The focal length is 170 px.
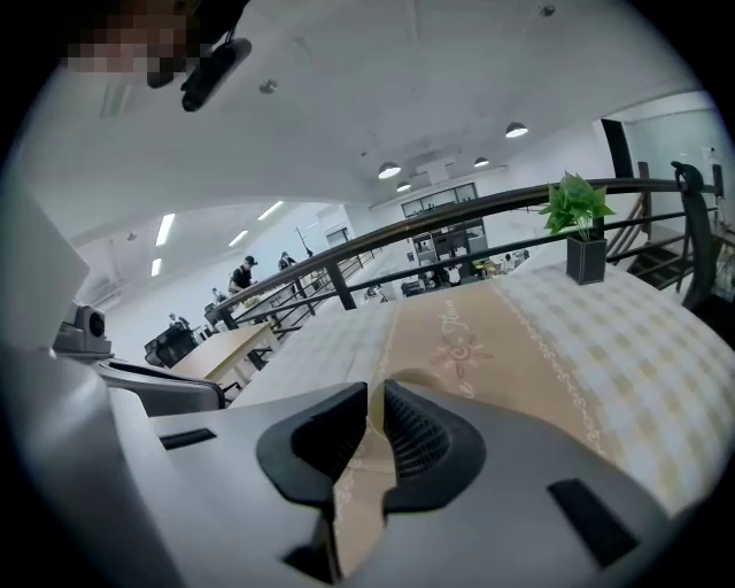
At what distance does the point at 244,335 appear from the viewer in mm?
1011

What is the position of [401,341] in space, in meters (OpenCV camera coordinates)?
(0.071, 0.115, 0.416)

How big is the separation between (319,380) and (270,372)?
0.745ft

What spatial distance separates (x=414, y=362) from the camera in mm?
338

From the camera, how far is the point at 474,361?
281 millimetres

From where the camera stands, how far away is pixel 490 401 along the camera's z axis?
7.97 inches

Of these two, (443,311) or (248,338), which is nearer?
(443,311)

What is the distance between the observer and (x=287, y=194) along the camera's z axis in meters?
2.352

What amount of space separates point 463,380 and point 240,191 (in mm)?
2718

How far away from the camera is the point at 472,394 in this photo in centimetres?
22.7

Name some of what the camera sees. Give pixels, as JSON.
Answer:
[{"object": "potted plant", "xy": [574, 207]}]

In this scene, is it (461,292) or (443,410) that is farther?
(461,292)

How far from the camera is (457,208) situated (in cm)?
60.6

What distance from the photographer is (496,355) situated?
0.884ft

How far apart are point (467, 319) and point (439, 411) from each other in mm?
382

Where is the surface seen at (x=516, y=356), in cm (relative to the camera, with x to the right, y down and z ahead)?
(25.4, 10.9, 24.6)

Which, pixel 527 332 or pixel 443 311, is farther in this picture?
pixel 443 311

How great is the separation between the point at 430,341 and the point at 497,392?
0.597ft
